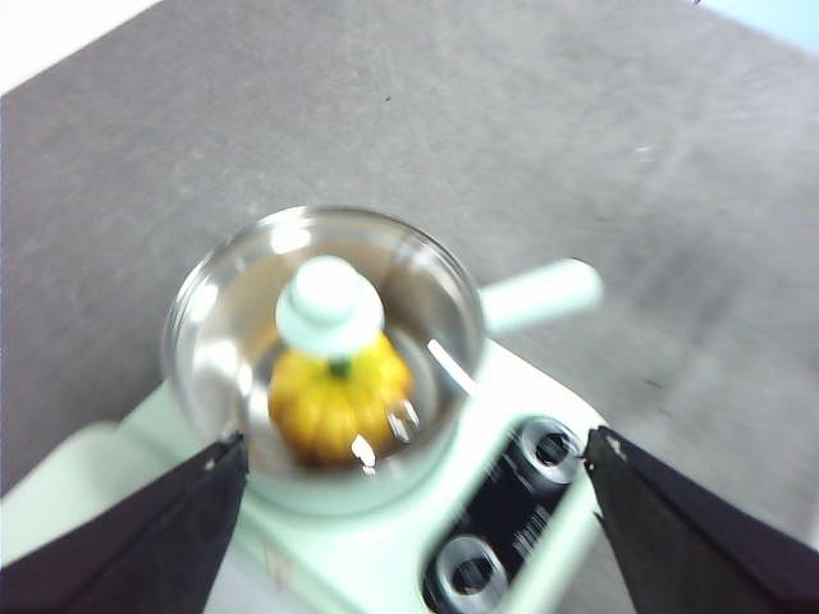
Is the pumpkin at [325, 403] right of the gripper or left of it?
left

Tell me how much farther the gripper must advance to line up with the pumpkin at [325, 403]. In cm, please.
13.8cm

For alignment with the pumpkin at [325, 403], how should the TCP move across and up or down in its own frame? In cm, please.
4.5cm left, then 6.9cm down

